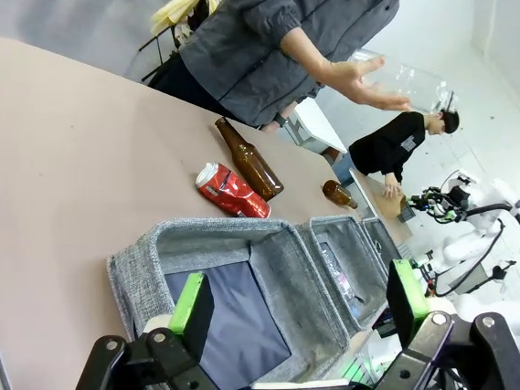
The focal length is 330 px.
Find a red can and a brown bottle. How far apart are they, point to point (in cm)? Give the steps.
Red can: at (219, 184), depth ≈ 49.9 cm
Brown bottle: at (256, 171), depth ≈ 62.3 cm
Gap across the image ≈ 6.0 cm
Depth gap = 62.3 − 49.9 = 12.4 cm
Total distance = √(gap across the image² + depth gap²) = √(6.0² + 12.4²) = 13.8 cm
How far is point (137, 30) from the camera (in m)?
2.737
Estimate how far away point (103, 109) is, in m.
0.430
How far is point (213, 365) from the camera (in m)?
0.338
